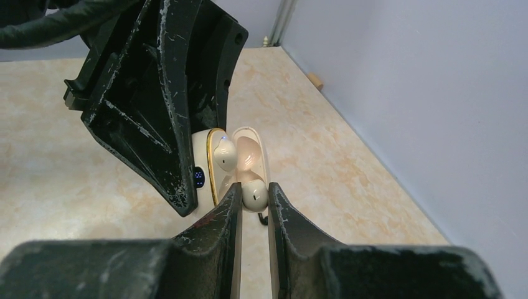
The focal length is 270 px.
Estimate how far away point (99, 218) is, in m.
0.367
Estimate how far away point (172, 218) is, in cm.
39.7
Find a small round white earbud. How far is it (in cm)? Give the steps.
Position in the image: (253, 188)
Opposite edges: (254, 180), (256, 212)
Size in the image = √((256 − 254)² + (212 − 180)²) = 32 px
True size ≈ 1.8 cm
Depth = focal length × true size ÷ size in the image = 270 × 1.8 ÷ 32 = 15.2 cm
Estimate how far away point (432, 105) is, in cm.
52.9
